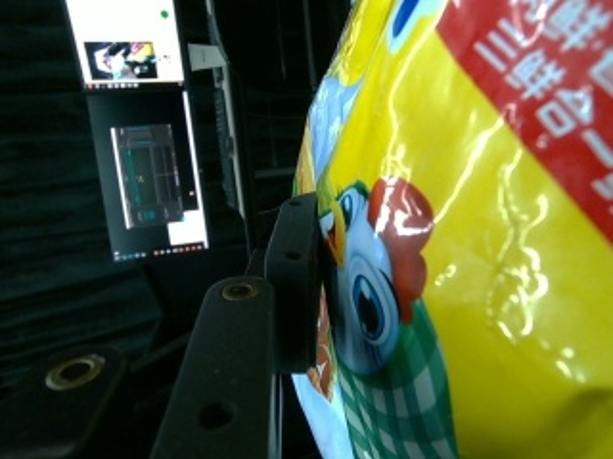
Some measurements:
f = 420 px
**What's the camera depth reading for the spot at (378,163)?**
0.08 meters

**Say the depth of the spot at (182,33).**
1.55 meters

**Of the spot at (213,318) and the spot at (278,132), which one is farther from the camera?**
the spot at (278,132)

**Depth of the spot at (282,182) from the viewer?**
1.82 meters

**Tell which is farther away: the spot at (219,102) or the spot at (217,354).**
the spot at (219,102)

